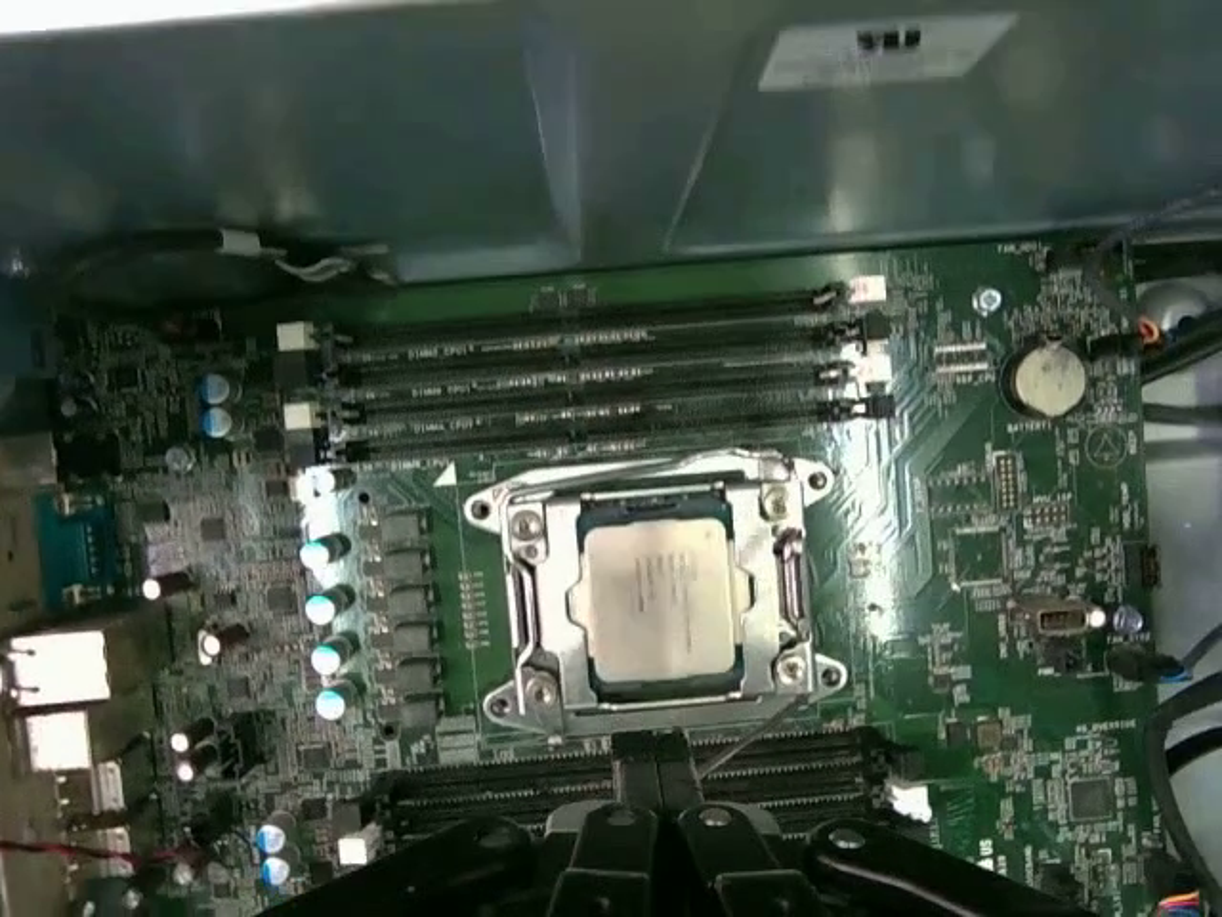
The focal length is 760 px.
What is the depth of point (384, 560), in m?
0.205
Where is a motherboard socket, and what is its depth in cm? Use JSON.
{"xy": [526, 633], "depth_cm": 20.9}
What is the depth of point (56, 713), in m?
0.182
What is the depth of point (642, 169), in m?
0.137
